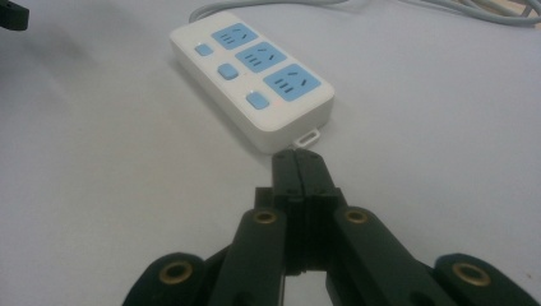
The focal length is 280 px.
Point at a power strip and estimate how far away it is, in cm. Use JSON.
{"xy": [269, 92], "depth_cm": 21.2}
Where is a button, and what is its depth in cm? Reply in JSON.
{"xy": [227, 72], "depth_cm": 22.5}
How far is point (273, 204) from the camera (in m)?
0.09
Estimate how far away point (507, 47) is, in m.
0.28
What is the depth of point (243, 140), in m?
0.22
